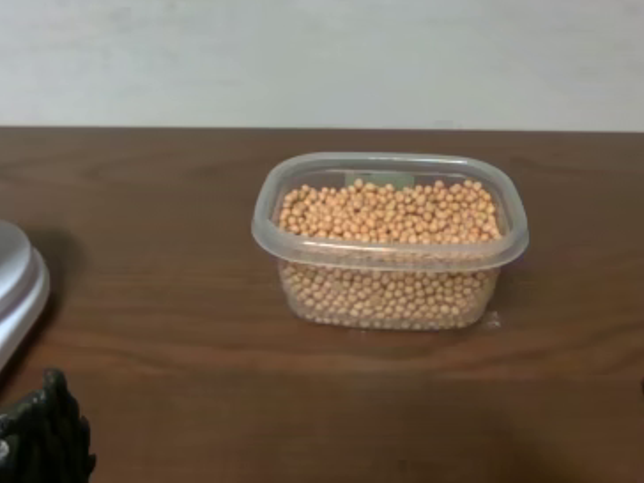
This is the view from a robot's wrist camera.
Prompt: Tell me how far into the scene pixel x=319, y=441 sits, measured from the camera. Give it in millimeters. Answer in JSON.
Response: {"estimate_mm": 294}

Prompt: Tell me how far into the scene pixel x=499, y=59 sits, measured from the camera. Give it in millimeters. Answer in JSON.
Response: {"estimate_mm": 563}

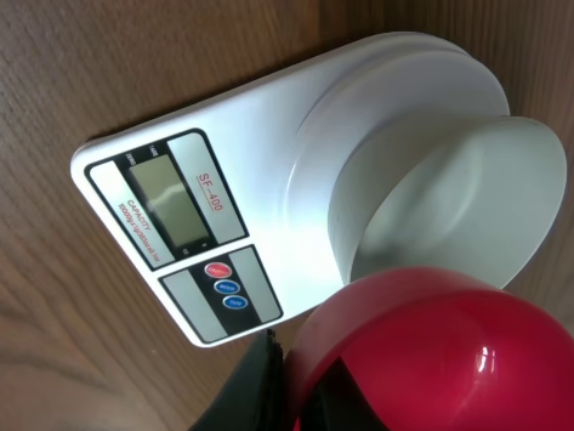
Prompt: Tell me how far into the scene the flat white scale at pixel x=266, y=168 sits, measured from the camera. Give it in millimeters. Answer in JSON.
Response: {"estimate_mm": 193}

Prompt: Tell me how far into the scene the white bowl at pixel x=455, y=180 sits, measured from the camera. Give it in millimeters. Answer in JSON.
Response: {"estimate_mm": 218}

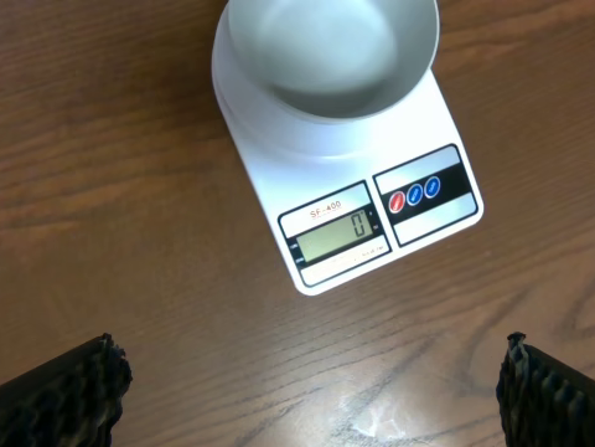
Prompt: Tell me how far into the scene the scale at pixel x=353, y=186 sits, measured from the camera. Give it in millimeters. Answer in JSON.
Response: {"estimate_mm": 282}

Prompt: Tell me how far into the scene pixel x=53, y=73 sits, measured from the camera. Give it in millimeters. Answer in JSON.
Response: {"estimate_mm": 297}

